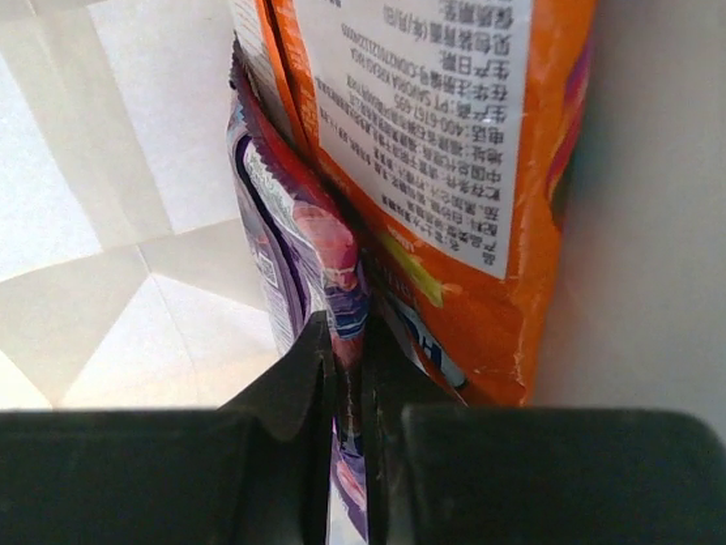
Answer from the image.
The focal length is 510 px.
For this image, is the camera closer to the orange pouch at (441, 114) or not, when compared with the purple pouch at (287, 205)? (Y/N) Y
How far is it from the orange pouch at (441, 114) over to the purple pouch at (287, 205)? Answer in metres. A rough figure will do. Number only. 0.05
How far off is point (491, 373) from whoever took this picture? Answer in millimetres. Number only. 100
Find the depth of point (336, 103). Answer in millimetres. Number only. 100
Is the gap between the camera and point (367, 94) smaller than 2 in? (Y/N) N
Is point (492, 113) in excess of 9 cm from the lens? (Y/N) N
